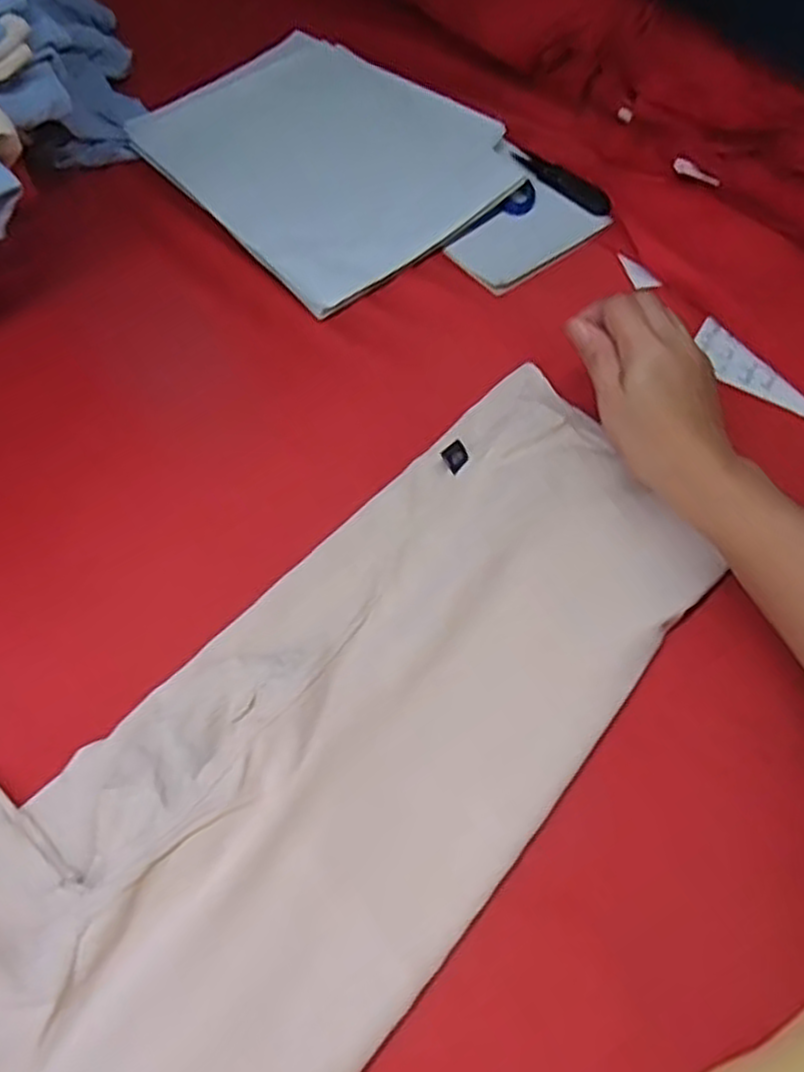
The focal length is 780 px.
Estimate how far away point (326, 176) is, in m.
0.628
